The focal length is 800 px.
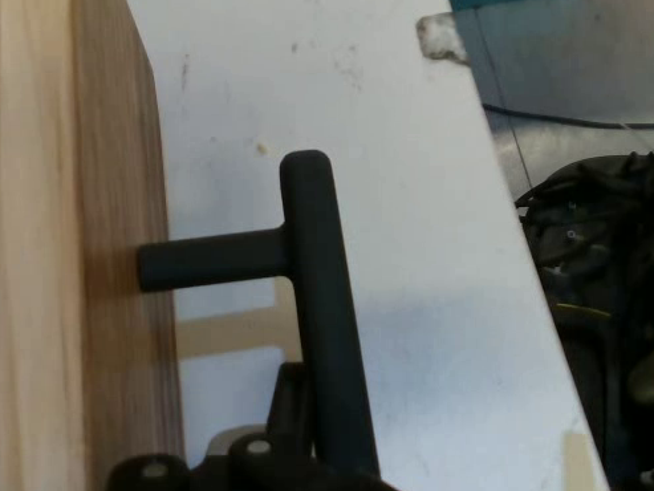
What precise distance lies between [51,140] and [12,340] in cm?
3.9

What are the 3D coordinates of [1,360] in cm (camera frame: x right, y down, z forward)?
(-5.5, 1.9, 13.8)

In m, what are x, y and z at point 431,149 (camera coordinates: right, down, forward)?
(0.039, -0.036, 0.295)

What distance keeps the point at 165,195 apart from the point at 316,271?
112 mm

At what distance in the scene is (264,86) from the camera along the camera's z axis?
307mm

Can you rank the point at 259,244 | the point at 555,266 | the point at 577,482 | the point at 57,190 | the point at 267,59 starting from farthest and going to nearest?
the point at 555,266
the point at 267,59
the point at 577,482
the point at 259,244
the point at 57,190

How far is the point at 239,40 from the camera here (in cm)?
31.5

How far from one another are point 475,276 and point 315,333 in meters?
0.108

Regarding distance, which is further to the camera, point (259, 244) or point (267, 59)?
point (267, 59)

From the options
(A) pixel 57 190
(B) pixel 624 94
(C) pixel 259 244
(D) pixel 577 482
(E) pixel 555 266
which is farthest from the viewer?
(B) pixel 624 94

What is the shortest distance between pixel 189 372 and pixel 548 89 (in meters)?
0.755

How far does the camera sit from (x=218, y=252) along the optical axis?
20.5 cm

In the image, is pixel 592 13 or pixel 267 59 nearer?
pixel 267 59

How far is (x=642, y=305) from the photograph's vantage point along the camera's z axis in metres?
0.651

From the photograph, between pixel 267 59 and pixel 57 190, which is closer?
pixel 57 190

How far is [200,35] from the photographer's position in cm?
31.7

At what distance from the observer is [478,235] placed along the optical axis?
0.283 m

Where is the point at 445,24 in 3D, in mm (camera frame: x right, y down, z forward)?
(46, -86, 313)

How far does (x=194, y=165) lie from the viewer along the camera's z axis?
29.6 centimetres

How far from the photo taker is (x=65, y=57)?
16.1cm

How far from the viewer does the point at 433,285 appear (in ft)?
0.908

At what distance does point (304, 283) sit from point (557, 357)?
0.377 ft

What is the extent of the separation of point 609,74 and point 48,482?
2.979 feet
